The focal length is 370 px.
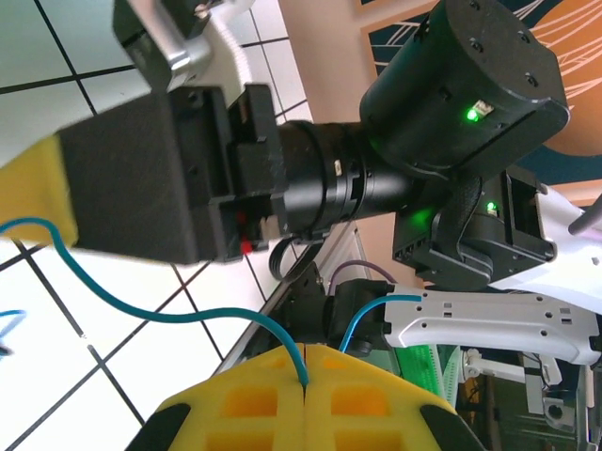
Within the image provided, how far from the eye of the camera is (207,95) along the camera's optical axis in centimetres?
13.6

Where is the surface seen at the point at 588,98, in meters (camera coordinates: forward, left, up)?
(0.527, -0.414, 0.185)

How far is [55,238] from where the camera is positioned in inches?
4.31

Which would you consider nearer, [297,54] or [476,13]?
[476,13]

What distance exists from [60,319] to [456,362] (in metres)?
0.600

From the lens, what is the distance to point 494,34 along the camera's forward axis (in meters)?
0.146

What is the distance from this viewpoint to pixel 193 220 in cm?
12.8

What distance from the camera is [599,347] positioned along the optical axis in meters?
0.333

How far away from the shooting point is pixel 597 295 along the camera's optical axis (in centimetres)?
24.2

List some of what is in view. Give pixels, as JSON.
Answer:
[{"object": "blue cable", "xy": [142, 311]}]

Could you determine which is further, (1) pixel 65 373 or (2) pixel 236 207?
(1) pixel 65 373

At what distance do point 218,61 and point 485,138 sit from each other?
4.87 inches

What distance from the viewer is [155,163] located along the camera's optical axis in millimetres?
119

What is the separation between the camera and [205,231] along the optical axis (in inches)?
5.12

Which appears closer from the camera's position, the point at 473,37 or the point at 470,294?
the point at 473,37

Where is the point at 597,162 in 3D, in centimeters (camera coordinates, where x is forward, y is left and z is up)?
(55.9, -45.4, 10.0)

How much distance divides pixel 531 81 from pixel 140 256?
6.28 inches

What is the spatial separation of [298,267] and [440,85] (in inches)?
16.19
